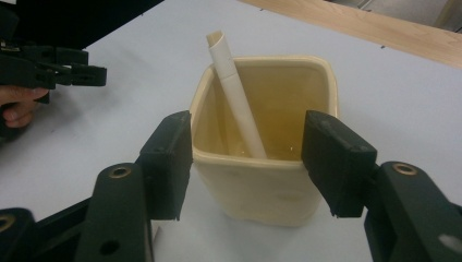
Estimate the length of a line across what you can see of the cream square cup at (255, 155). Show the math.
True span ≈ 12.0 cm
Endpoints: (244, 218), (274, 56)
Span in pixels = √((274 - 244)² + (218 - 56)²) = 165 px
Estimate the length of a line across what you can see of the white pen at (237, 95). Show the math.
True span ≈ 1.2 cm
Endpoints: (226, 100), (244, 93)
Span in pixels = √((244 - 226)² + (100 - 93)²) = 19 px
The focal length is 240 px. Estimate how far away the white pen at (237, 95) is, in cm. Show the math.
Depth = focal length · true span / span in pixels = 240 · 1.2 / 19 = 15.2 cm
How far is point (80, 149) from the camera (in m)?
0.28
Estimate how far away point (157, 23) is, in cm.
43.1
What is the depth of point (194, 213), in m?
0.22
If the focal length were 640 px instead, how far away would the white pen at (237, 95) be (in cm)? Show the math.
Depth = focal length · true span / span in pixels = 640 · 1.2 / 19 = 40.4 cm
